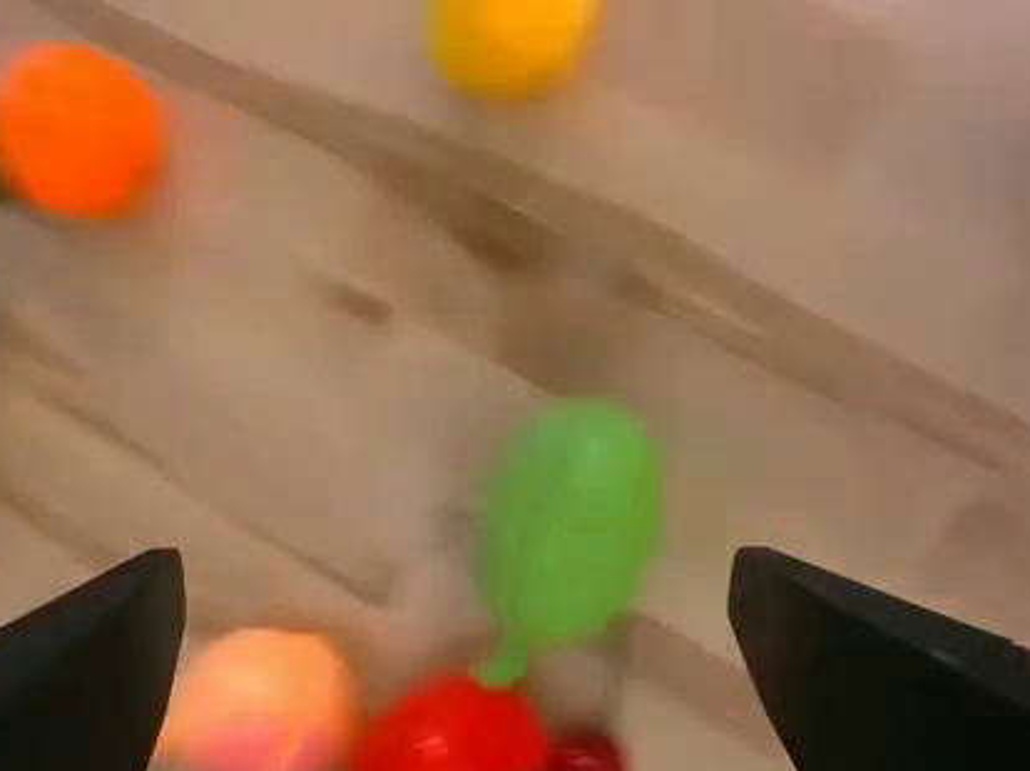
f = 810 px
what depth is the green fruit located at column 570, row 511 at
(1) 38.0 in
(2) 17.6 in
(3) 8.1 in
3
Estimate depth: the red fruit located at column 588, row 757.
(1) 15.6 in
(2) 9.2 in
2
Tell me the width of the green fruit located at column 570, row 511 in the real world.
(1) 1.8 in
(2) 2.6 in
1
